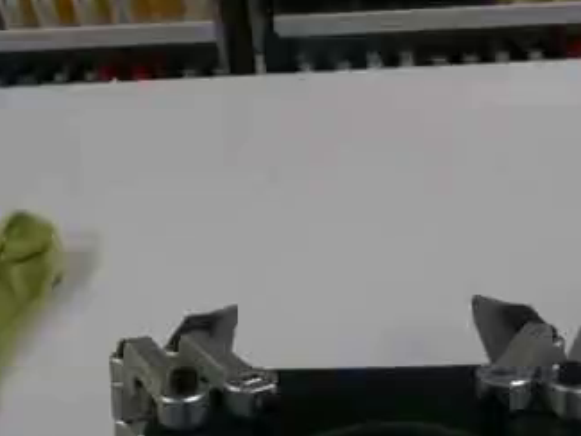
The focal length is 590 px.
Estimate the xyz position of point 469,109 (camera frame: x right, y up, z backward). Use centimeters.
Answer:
(17.5, 10.6, -56.2)

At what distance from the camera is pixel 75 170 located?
20.34 inches

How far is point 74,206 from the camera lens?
18.40 inches

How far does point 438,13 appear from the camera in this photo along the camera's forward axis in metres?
1.082

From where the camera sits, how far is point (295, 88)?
638 millimetres

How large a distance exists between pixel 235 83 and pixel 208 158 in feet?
0.585

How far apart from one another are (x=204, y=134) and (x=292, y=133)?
0.082 metres

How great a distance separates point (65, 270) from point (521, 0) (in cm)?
100.3

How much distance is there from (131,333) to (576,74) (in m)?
0.534

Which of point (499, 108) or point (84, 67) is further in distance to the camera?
point (84, 67)

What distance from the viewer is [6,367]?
1.083 feet

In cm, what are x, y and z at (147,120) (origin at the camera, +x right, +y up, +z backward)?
(-14.0, 9.6, -59.5)

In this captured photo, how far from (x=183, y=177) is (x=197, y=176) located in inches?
0.45

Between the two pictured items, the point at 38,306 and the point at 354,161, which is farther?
the point at 354,161

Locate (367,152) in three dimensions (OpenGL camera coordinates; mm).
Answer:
(66, 56, -502)

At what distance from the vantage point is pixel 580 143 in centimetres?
48.8

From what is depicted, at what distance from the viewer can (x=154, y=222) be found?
1.438 ft

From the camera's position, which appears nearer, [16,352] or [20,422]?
[20,422]

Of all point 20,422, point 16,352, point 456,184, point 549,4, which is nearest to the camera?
point 20,422

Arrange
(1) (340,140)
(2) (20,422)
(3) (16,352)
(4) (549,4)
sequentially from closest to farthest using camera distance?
1. (2) (20,422)
2. (3) (16,352)
3. (1) (340,140)
4. (4) (549,4)

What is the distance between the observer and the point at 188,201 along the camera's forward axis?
459mm

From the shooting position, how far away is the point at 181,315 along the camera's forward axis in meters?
0.351

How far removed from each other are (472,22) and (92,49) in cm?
82.4
